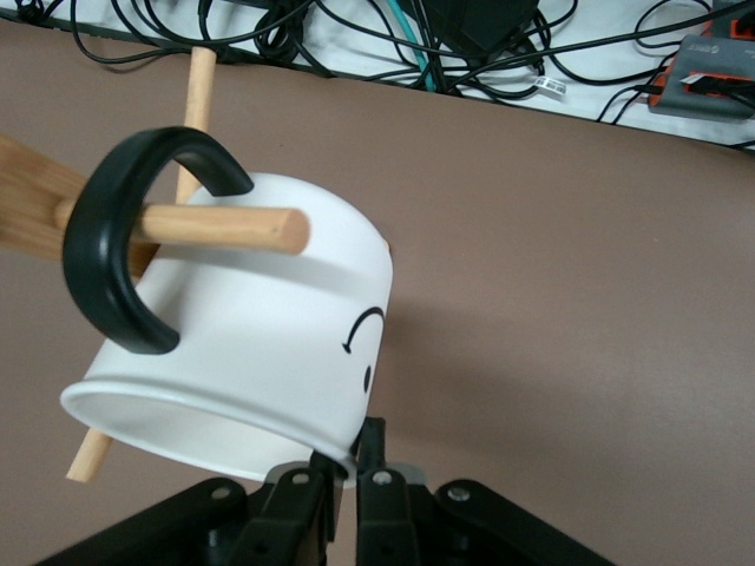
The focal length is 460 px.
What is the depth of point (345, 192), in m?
0.45
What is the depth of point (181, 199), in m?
0.18
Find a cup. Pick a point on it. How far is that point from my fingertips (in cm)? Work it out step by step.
Where the fingertips would meet: pixel (352, 460), depth ≈ 16.4 cm
Cup: pixel (244, 374), depth ≈ 12.1 cm
Ahead = object depth − fingertip depth = 12.1 − 16.4 = -4.3 cm
Right of the fingertips ≈ -2.6 cm
Down from the fingertips ≈ -3.9 cm
Total distance = √(ahead² + right² + down²) = √((-4.3)² + (-2.6)² + (-3.9)²) = 6.4 cm
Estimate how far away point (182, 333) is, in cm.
12.3
